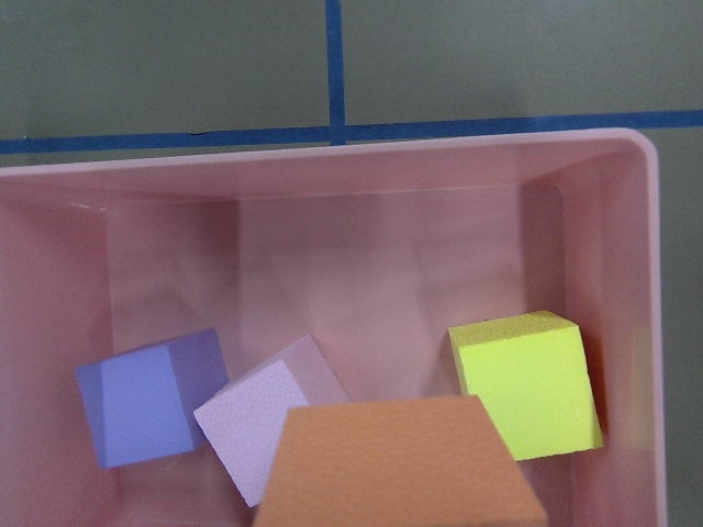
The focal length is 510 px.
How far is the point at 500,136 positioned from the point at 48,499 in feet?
1.02

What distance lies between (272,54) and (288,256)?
13.2cm

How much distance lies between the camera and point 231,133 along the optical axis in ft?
1.09

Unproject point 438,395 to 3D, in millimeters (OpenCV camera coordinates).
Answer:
(55, 85, 320)

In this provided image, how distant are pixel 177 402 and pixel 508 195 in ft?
0.75

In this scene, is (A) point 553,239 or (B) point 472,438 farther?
(A) point 553,239

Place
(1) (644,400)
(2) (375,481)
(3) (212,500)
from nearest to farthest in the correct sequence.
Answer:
1. (2) (375,481)
2. (1) (644,400)
3. (3) (212,500)

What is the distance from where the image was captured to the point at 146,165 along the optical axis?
232 mm

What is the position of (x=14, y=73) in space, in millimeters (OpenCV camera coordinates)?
(-236, -132, 353)

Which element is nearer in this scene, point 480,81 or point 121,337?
point 480,81

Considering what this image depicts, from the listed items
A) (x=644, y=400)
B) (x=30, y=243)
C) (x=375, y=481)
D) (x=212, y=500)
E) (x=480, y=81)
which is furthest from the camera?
(x=212, y=500)

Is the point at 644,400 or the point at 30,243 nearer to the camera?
the point at 644,400

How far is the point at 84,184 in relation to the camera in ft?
0.89

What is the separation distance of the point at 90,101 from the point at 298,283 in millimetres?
191

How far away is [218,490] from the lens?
0.34m

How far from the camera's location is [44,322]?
0.956 feet

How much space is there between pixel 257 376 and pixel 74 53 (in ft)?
0.85

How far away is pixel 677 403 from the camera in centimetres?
30.4

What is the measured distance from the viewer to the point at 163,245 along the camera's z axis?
339 millimetres

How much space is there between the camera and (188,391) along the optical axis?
0.29m

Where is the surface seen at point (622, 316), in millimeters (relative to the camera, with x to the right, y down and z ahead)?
(124, 25, 233)

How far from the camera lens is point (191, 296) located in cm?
33.8

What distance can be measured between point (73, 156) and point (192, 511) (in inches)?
10.15
